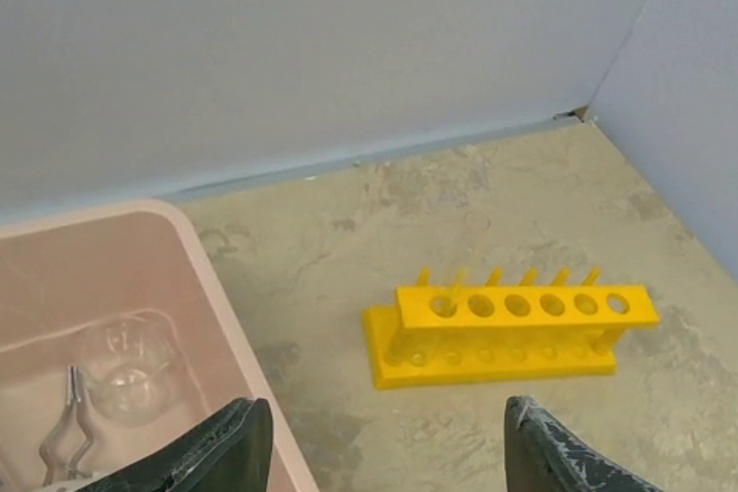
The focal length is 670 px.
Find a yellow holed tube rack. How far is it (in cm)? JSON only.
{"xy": [463, 332], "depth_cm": 51.8}
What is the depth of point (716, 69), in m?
0.742
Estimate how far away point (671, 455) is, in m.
0.603
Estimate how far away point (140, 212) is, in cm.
42.8
